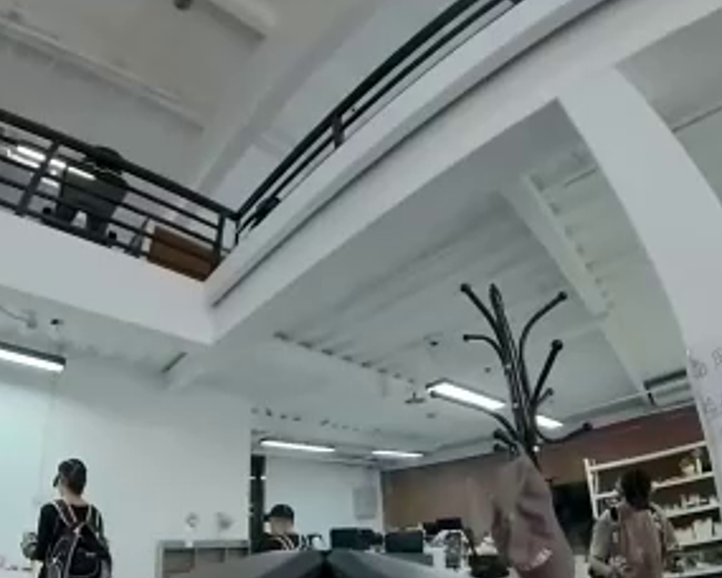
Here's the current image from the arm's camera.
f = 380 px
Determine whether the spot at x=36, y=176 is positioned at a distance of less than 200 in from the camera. yes
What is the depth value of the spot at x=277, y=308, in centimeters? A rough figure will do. The spot at x=277, y=308 sits about 206 cm away.
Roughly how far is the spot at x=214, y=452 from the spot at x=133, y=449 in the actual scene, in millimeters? roughly 766 mm
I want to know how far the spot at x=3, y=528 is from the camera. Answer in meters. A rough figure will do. Roughly 1.76 m from the viewpoint.
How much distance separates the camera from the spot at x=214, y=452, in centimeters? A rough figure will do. The spot at x=214, y=452 sits about 319 cm away.
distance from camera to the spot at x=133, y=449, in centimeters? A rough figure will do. Around 271 cm.
